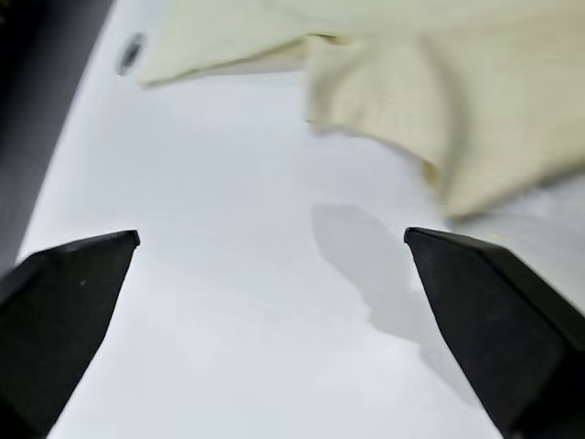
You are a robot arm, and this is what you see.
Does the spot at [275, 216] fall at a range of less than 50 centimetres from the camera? yes
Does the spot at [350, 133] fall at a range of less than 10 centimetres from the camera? no
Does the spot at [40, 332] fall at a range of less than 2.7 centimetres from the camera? no
